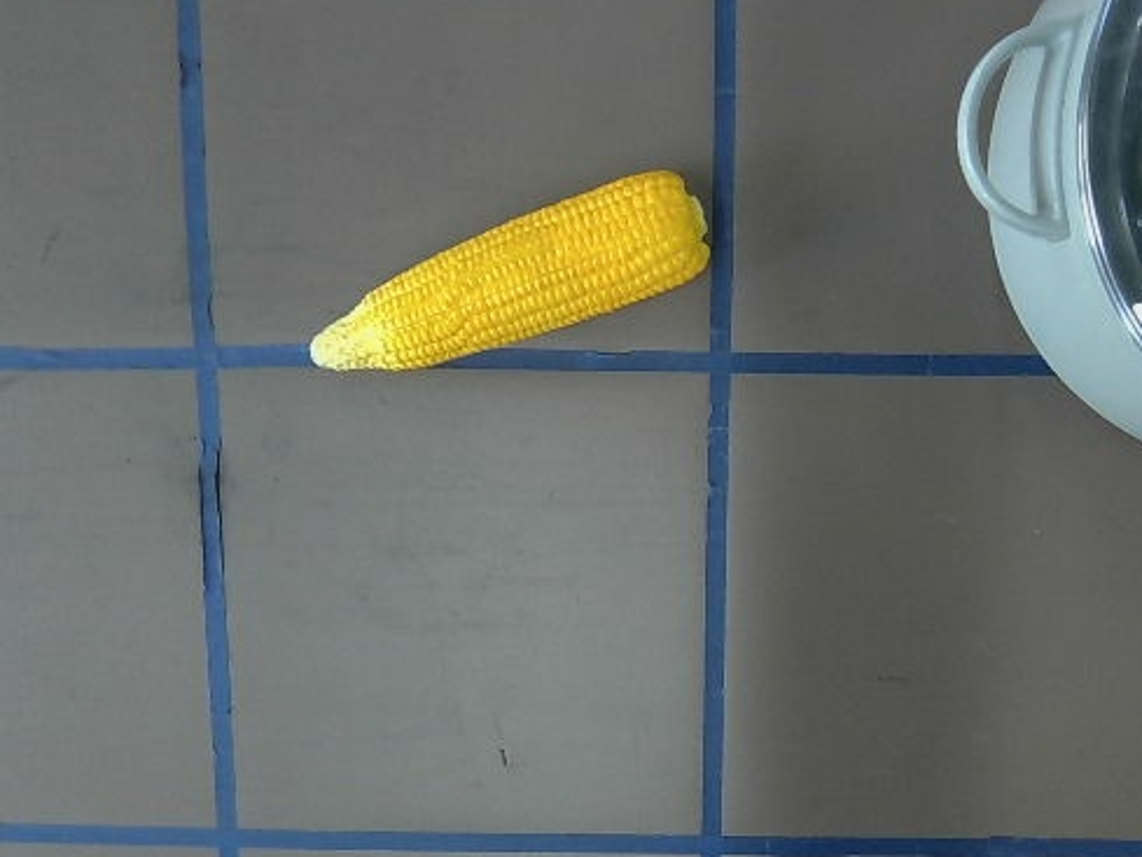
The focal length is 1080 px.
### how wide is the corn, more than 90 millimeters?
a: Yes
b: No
b

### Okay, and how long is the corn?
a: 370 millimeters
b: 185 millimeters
b

